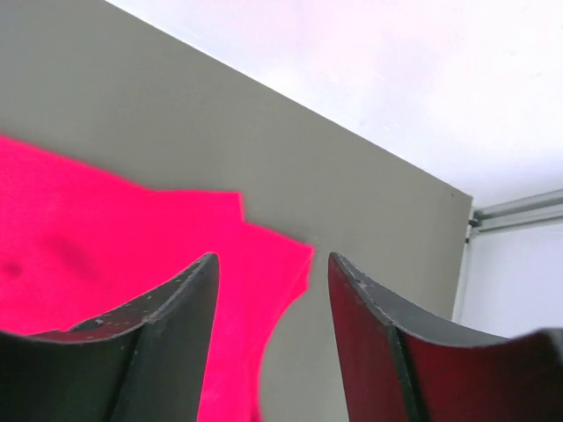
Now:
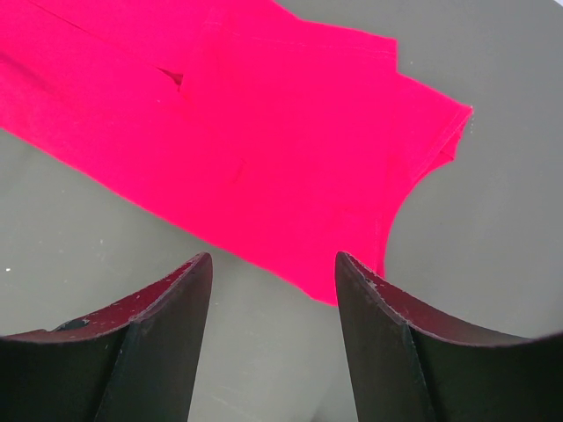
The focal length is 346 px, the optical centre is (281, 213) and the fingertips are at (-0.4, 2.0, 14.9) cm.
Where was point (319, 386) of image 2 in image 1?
out of view
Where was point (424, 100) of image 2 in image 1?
[271, 245]
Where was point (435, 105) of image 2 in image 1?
[281, 248]
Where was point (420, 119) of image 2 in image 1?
[271, 262]
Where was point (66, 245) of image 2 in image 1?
out of view
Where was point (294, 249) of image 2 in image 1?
out of view
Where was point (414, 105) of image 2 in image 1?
[263, 250]
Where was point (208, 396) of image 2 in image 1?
out of view
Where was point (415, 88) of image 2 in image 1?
[262, 234]
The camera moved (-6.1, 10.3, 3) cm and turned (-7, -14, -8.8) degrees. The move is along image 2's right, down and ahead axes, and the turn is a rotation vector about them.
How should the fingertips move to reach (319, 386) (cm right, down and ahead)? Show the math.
Same point in image 1: out of view, so can't triangulate
Depth by eye ≈ 32.2 cm
Right of the camera = (x − centre x) × depth / focal length = (319 − 281) × 32.2 / 346 = 3.5 cm
Down from the camera = (y − centre y) × depth / focal length = (386 − 213) × 32.2 / 346 = 16.1 cm
From the fingertips = (right, down, depth) − fingertips = (3.5, 16.1, 32.2) − (-0.4, 2.0, 14.9) = (3.9, 14.1, 17.3) cm
Between the fingers? no
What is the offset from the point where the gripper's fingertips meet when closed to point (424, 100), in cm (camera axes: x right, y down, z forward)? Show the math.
Same point in image 1: (271, 245)
Lens distortion: small
Corrected for the turn = (271, 245) rotated by (7, 14, 8.8) degrees = (355, 207)
Disparity in y = 207 − 100 = 107 px
Pixels from centre = 207 − 213 = -6 px
Depth = (focal length × move down − pixels from centre × move ahead) / disparity = (346 × 10.3 − (-6) × 3) / 107 = (3563.8 − (-18)) / 107 = 3581.8 / 107 = 33.5 cm
Right of the camera ≈ 14.0 cm
Down from the camera ≈ -11.1 cm
From the fingertips = (right, down, depth) − fingertips = (14.0, -11.1, 33.5) − (-0.4, 2.0, 14.9) = (14.4, -13.1, 18.6) cm
Between the fingers? no
